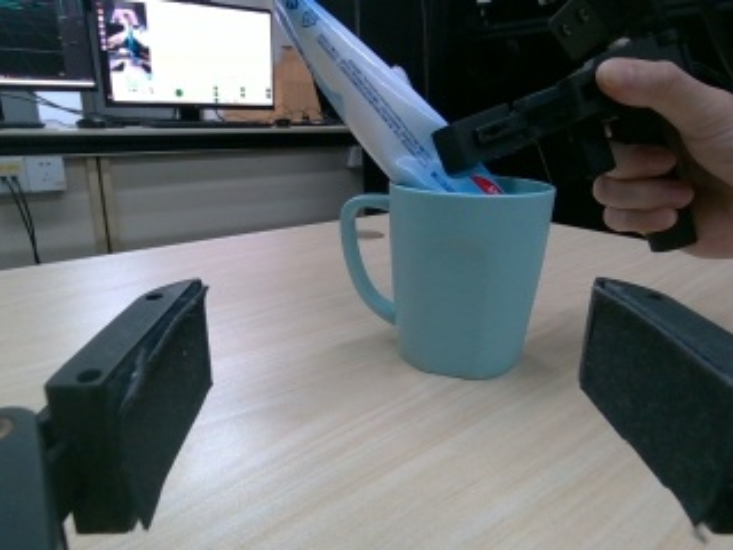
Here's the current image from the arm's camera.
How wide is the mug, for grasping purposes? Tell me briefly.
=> Probably around 11.0 centimetres.
